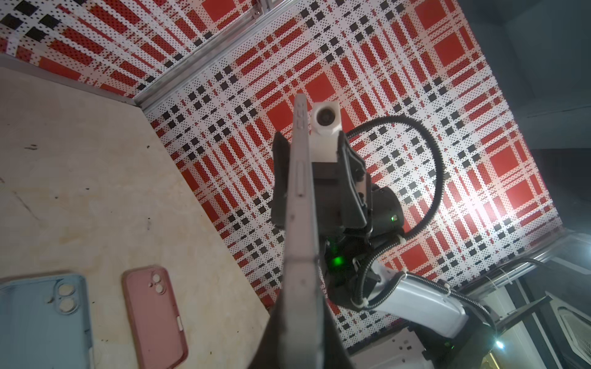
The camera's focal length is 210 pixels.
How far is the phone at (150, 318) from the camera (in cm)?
31.5
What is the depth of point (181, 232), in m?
0.479
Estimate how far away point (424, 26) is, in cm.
59.9
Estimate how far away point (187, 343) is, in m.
0.356
